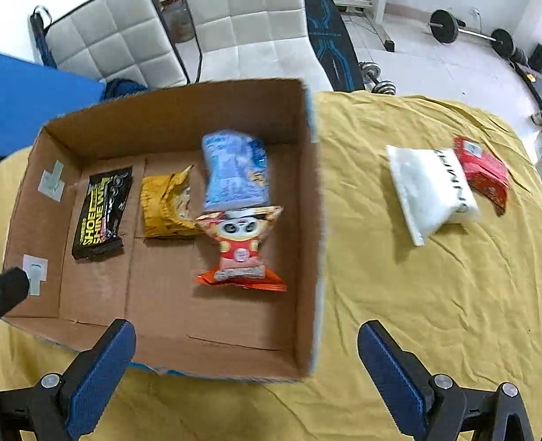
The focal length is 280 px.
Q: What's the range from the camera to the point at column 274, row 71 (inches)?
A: The z-distance from the camera to the point at column 274, row 71 is 30.9 in.
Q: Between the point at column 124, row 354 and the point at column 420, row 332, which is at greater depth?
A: Of the point at column 124, row 354 and the point at column 420, row 332, the camera is farther from the point at column 420, row 332.
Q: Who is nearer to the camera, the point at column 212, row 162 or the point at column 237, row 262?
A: Weighing the point at column 212, row 162 against the point at column 237, row 262 for camera distance, the nearer is the point at column 237, row 262.
